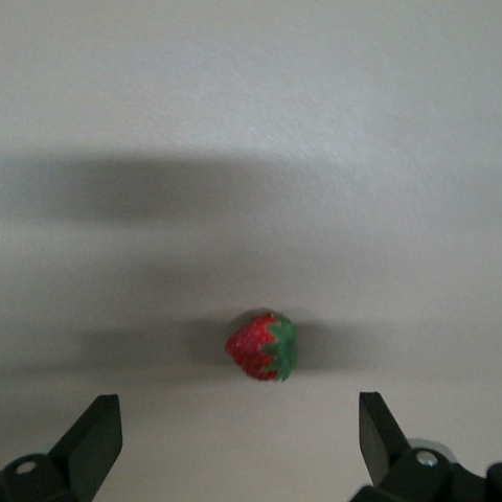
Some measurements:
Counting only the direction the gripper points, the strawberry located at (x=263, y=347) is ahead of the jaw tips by 0.028 meters.
